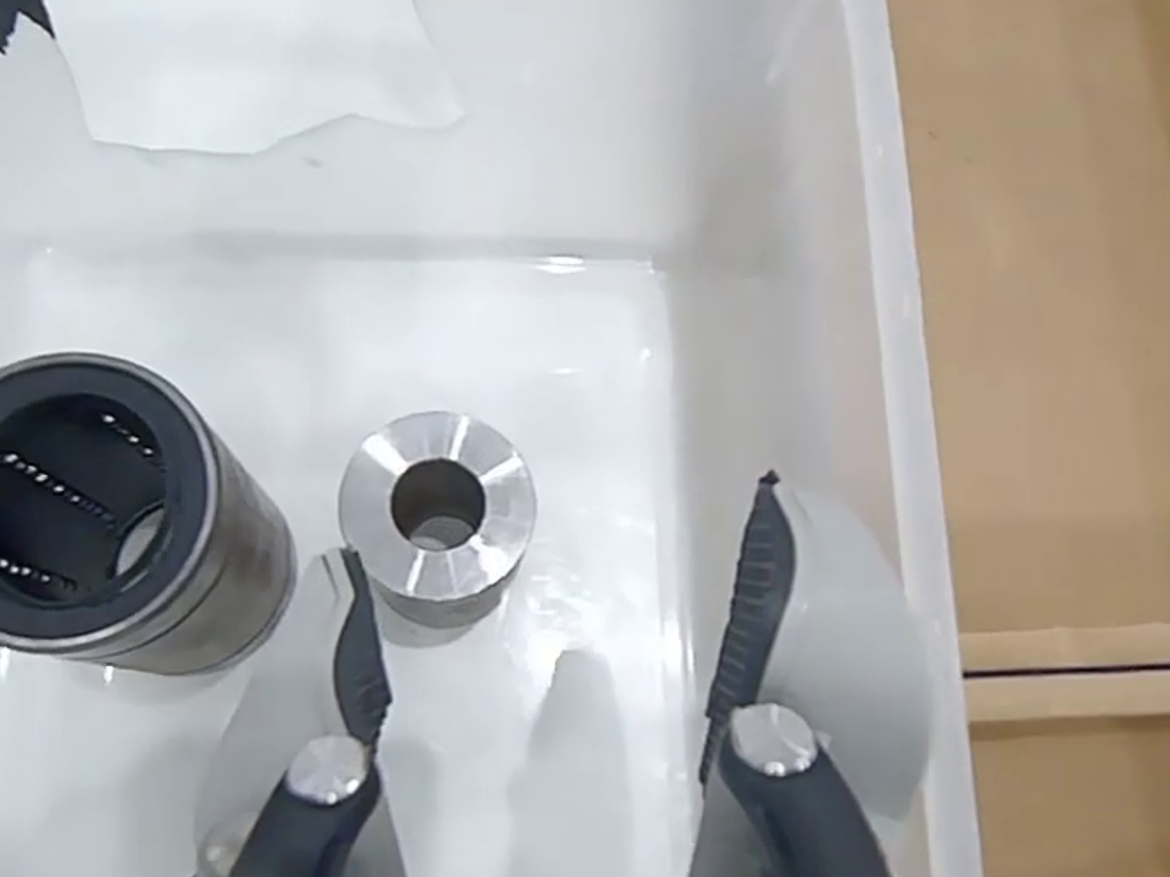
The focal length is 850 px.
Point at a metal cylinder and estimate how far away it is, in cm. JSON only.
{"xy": [77, 507], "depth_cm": 17.3}
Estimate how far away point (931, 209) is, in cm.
24.7
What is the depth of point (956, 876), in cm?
11.8
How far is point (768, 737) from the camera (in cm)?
9.1
